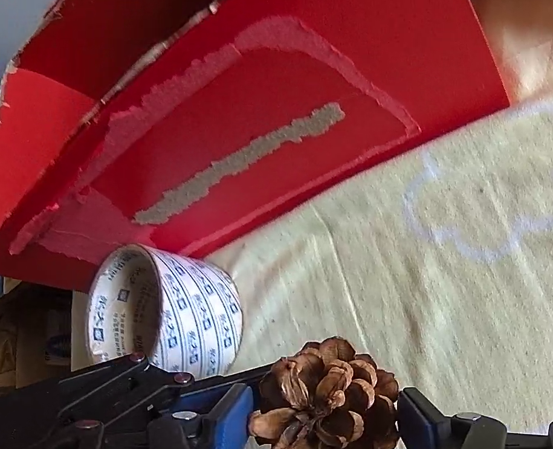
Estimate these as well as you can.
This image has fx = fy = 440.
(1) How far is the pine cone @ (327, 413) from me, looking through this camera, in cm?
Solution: 12.1 cm.
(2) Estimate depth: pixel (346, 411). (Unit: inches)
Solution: 4.7 in.
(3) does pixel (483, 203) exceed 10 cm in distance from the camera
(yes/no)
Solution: Yes.
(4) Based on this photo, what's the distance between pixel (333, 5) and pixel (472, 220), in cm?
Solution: 11.4 cm.
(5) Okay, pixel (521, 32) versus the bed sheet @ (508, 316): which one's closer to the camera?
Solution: The bed sheet @ (508, 316).
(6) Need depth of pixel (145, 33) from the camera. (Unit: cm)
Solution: 33.2 cm.
